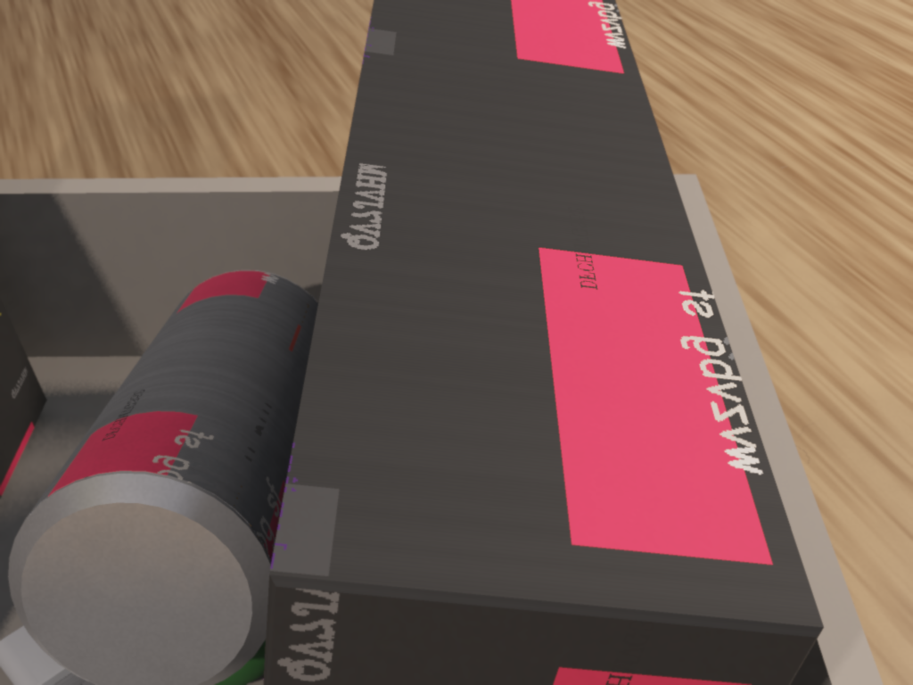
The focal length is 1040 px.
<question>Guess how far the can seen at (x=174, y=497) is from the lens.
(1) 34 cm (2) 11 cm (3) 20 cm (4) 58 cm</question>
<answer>3</answer>
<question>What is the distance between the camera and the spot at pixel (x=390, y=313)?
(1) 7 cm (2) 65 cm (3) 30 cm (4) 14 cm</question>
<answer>4</answer>
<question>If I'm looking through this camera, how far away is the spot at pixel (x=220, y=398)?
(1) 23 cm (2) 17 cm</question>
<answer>1</answer>
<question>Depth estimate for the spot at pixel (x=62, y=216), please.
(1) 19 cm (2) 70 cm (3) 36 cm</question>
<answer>3</answer>
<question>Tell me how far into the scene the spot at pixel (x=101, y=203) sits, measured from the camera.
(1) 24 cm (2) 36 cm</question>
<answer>2</answer>
